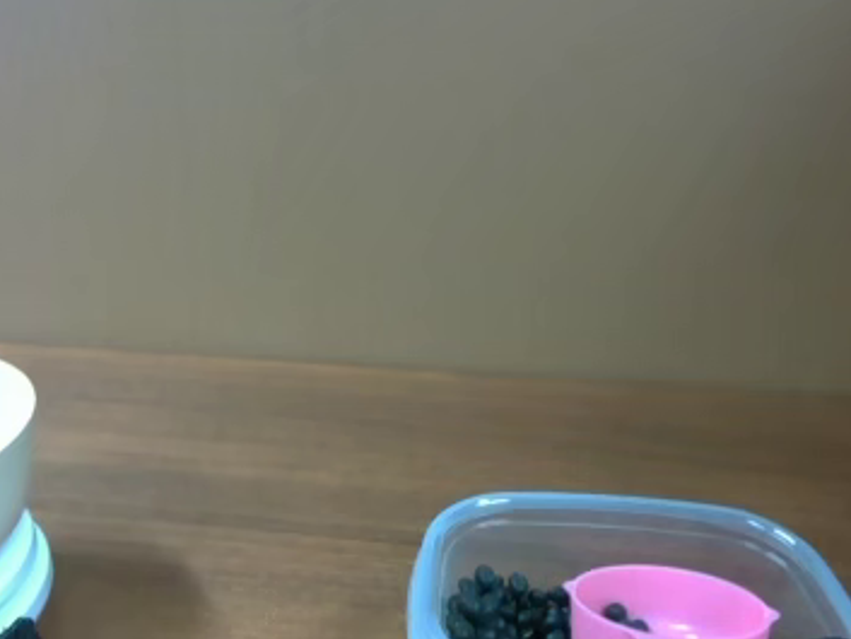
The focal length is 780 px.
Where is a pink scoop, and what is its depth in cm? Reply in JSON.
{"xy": [707, 616], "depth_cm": 31.9}
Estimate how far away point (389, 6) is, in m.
0.536
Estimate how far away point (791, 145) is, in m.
0.558
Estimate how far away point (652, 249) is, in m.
0.594
